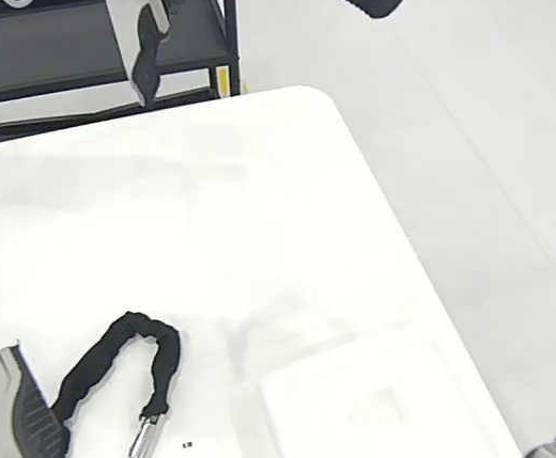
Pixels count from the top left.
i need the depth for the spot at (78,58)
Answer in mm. Around 1178 millimetres.
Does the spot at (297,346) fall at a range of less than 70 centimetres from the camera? Yes.
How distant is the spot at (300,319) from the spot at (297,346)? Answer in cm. Around 3.2 centimetres.
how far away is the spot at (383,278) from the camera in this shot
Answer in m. Around 0.589 metres.
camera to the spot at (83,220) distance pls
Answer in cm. Around 63.8 centimetres.
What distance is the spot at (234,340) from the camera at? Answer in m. Around 0.542 metres.
